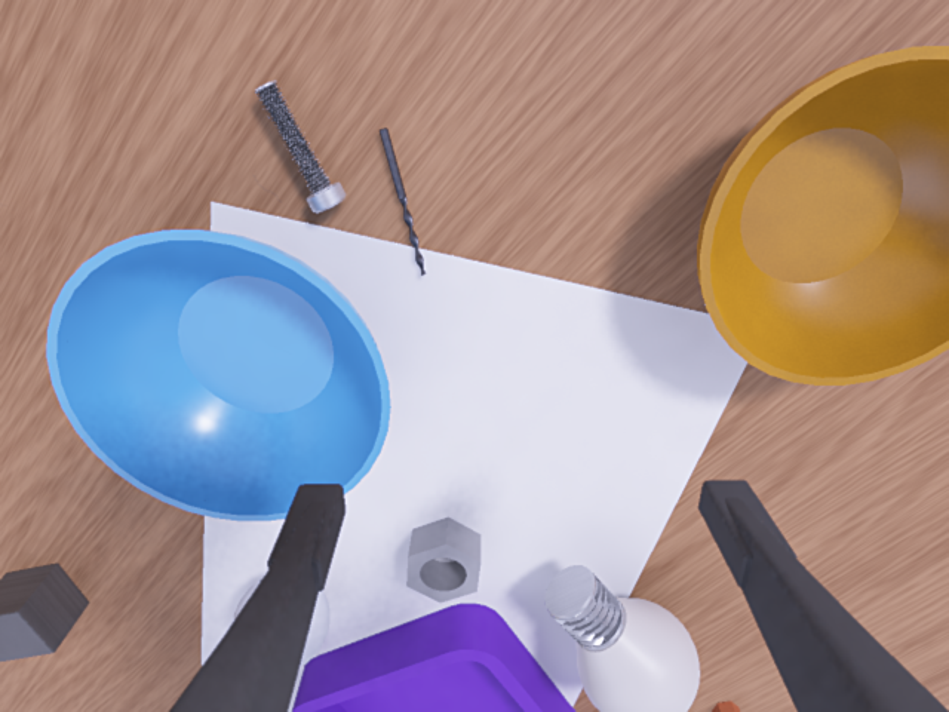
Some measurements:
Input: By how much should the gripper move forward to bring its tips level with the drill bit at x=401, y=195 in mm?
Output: 99 millimetres more.
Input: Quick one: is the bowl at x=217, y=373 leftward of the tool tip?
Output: yep
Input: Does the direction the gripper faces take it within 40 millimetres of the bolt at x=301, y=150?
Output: nope
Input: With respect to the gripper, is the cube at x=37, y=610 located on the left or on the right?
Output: Left for the cube at x=37, y=610.
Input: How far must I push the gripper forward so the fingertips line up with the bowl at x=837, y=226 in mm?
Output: Roughly 96 millimetres ahead of the tips.
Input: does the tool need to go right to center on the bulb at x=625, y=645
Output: yep
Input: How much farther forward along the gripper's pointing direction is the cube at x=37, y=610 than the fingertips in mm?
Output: About 92 millimetres.
